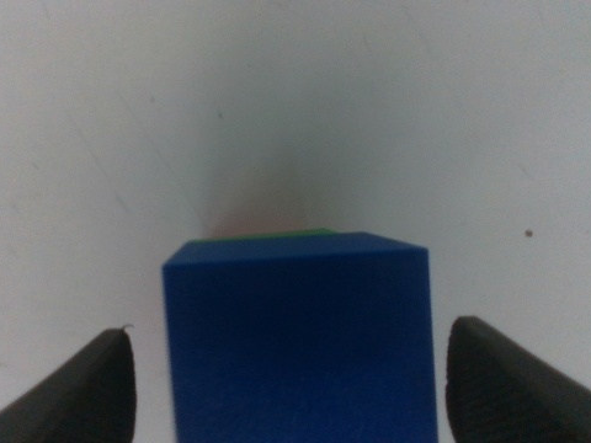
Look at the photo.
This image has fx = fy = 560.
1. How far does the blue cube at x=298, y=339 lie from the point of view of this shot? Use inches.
5.3
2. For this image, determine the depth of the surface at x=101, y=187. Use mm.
240
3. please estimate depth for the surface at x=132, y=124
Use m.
0.240
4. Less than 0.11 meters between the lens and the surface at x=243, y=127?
nope
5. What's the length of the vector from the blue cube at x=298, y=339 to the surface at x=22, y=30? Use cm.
18.8
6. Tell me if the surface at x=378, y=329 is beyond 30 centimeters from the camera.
nope
